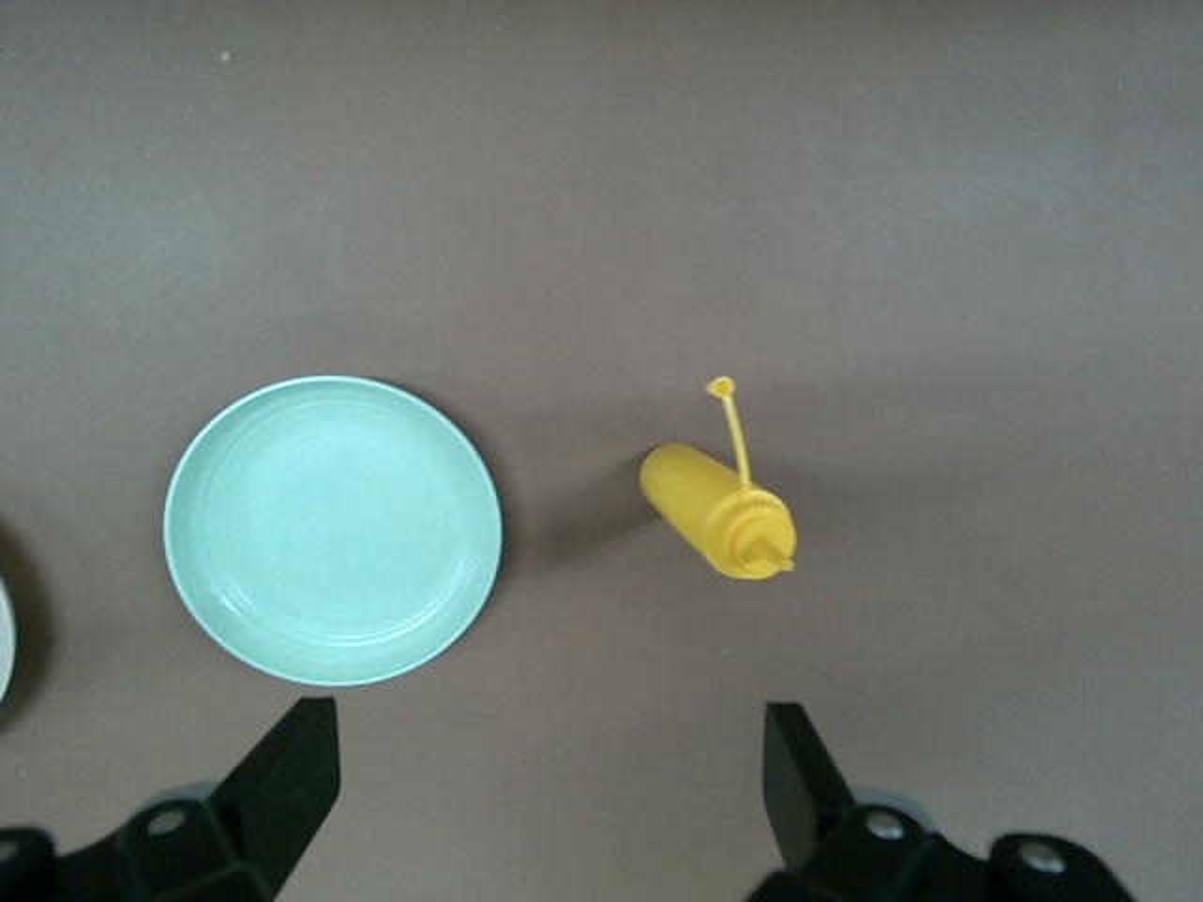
What are the camera-frame x, y, z coordinates of the yellow squeeze bottle, in inches? The axes are x right, y down, z forward.
[2.6, 1.4, 14.0]

